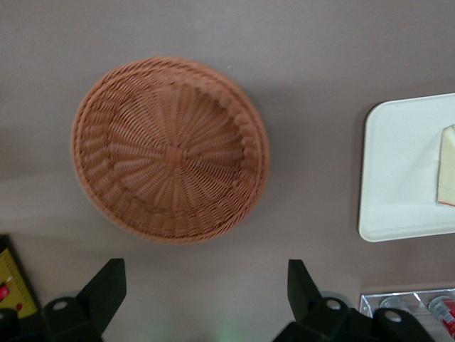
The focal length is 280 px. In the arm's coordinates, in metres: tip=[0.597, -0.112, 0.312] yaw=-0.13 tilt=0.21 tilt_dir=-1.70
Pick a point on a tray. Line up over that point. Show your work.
Tray: pixel (398, 172)
Spot straight below the gripper: (220, 139)
Gap right in the picture ≈ 0.310 m
Gap up in the picture ≈ -0.066 m
Picture right, in the arm's axes = (cos(yaw), sin(yaw)) = (cos(-0.13), sin(-0.13)) = (0.992, -0.130)
Picture up, in the arm's axes = (-sin(yaw), cos(yaw)) = (0.130, 0.992)
Move = gap right * picture right + gap up * picture up = 0.310 * (0.992, -0.130) + (-0.066) * (0.130, 0.992) = (0.299, -0.106) m
Goal = tip + move = (0.597, -0.112) + (0.299, -0.106) = (0.896, -0.218) m
Length of the move = sqrt(0.299^2 + (-0.106)^2) = 0.317 m
Already lined up (within 0.02 m)? 0.317 >= 0.02, so no
